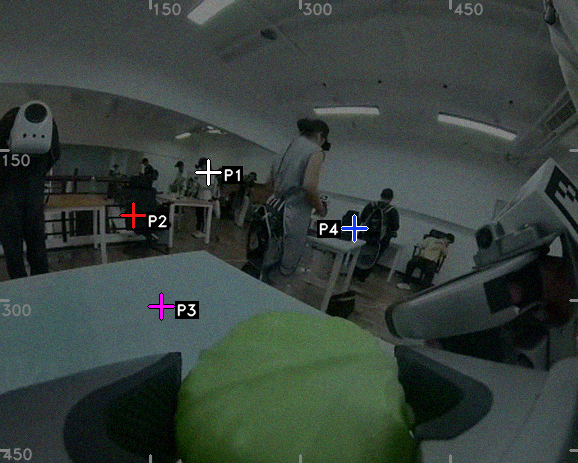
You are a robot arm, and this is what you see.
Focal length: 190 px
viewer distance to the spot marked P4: 4.2 m
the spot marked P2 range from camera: 1.9 m
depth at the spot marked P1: 3.1 m
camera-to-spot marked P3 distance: 0.3 m
